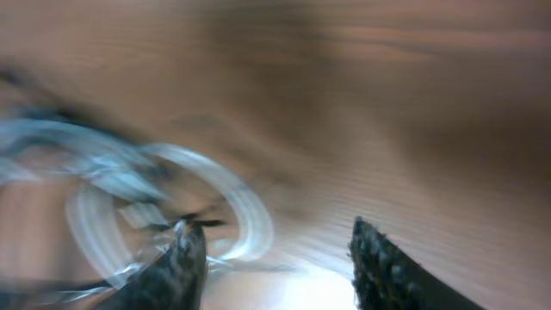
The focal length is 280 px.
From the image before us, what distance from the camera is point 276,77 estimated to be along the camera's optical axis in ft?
0.936

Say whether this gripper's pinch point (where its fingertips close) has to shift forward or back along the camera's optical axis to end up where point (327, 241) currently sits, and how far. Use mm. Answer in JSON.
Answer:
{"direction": "forward", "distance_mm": 132}

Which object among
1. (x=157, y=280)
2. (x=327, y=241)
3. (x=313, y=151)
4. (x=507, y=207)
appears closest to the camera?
(x=157, y=280)

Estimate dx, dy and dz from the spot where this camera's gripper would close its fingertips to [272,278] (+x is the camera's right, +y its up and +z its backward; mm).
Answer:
(0, -75, -150)

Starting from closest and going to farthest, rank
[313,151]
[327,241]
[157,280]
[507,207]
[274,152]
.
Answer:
[157,280] < [507,207] < [327,241] < [313,151] < [274,152]

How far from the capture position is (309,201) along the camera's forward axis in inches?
9.50

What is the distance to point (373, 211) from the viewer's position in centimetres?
21.3

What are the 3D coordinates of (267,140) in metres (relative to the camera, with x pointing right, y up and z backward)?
(-0.006, 0.013, -0.276)

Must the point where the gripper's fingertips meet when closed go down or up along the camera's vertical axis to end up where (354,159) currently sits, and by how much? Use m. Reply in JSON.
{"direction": "up", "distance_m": 0.030}

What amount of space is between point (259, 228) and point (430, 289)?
21.2 cm

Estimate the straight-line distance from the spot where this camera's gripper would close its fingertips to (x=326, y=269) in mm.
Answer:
147

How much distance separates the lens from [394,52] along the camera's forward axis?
228 mm

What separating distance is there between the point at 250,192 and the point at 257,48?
0.514 ft

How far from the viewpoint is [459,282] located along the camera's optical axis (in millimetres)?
178

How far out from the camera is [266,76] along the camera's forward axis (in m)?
0.292

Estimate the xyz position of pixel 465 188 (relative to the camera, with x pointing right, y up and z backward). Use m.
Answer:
(0.129, -0.023, -0.186)

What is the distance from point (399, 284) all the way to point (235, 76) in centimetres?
28.7

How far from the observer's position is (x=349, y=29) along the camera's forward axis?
0.253 meters

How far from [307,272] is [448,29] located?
0.723 feet

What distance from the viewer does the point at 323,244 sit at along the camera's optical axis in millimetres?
228

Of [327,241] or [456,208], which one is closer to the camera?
[456,208]

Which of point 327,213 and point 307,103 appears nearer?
point 327,213

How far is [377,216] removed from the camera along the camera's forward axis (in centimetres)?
21.1

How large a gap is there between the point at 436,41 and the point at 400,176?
108 mm

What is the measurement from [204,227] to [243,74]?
0.560 feet

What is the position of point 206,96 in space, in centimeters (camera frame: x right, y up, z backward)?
(-8.0, 6.9, -33.3)
